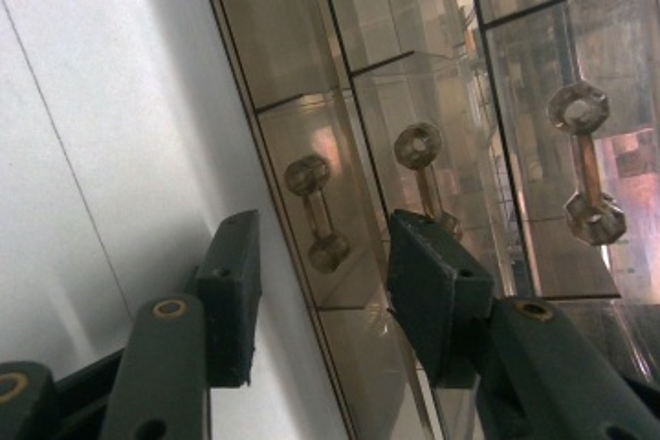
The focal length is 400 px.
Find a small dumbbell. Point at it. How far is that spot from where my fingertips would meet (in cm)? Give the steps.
Where the fingertips would meet: pixel (320, 242), depth: about 11.2 cm
Small dumbbell: pixel (596, 219), depth: about 8.9 cm
Ahead = object depth - fingertip depth = 8.9 - 11.2 = -2.3 cm
Right of the fingertips: about 6.1 cm
Down from the fingertips: about -0.7 cm
Total distance = sqrt(ahead^2 + right^2 + down^2) = sqrt((-2.3)^2 + 6.1^2 + (-0.7)^2) = 6.6 cm
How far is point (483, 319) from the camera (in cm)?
6.9
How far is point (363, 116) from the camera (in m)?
0.11
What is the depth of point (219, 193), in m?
0.12
